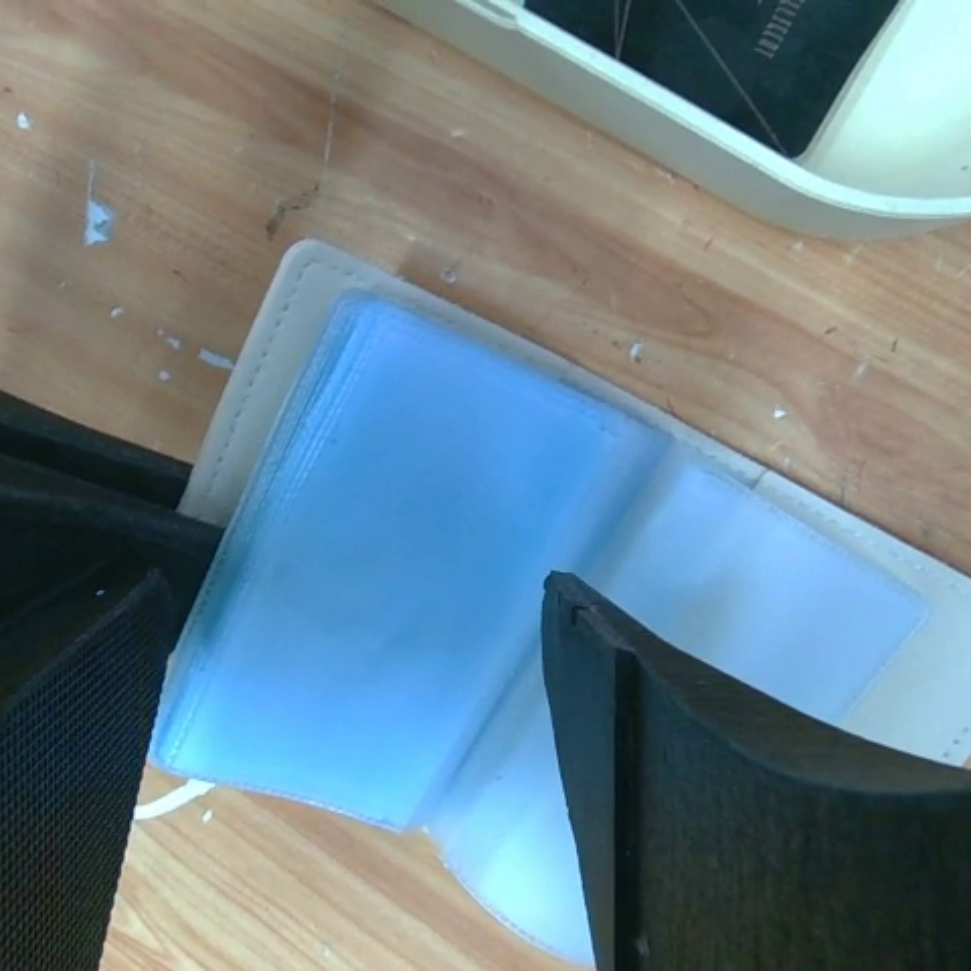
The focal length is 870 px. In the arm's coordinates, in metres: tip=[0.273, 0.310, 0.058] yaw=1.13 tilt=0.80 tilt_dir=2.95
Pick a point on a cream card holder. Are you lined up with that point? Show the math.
Cream card holder: at (431, 466)
Where the gripper would land if lowered straight down: (363, 588)
Error right in the image: about 0.012 m
Error up in the image: about 0.021 m
Image right, in the arm's axes = (cos(yaw), sin(yaw)) = (cos(1.13), sin(1.13)) = (0.427, 0.904)
Image up, in the arm's axes = (-sin(yaw), cos(yaw)) = (-0.904, 0.427)
Move = error right * image right + error up * image up = 0.012 * (0.427, 0.904) + 0.021 * (-0.904, 0.427) = (-0.014, 0.020) m
Target = tip + move = (0.273, 0.310) + (-0.014, 0.020) = (0.259, 0.330) m
Distance to move = sqrt((-0.014)^2 + 0.020^2) = 0.024 m
Lined up (within 0.02 m)? 0.024 >= 0.02, so no
